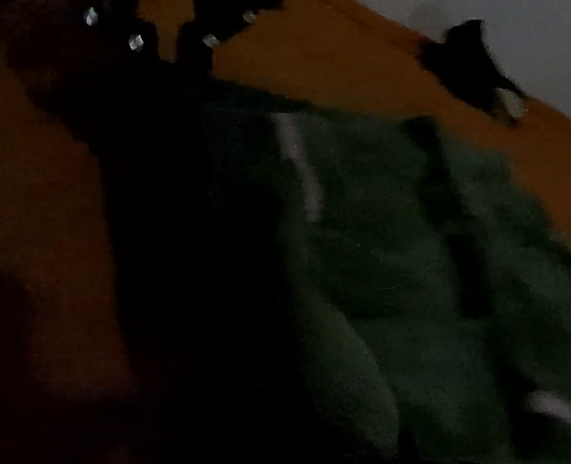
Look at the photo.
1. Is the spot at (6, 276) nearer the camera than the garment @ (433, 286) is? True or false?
True
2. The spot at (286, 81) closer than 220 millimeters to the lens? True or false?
False
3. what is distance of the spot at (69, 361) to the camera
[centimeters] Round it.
19 centimeters
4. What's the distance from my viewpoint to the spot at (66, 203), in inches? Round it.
10 inches
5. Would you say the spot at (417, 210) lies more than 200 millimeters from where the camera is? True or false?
True
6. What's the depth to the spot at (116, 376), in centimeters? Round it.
20 centimeters
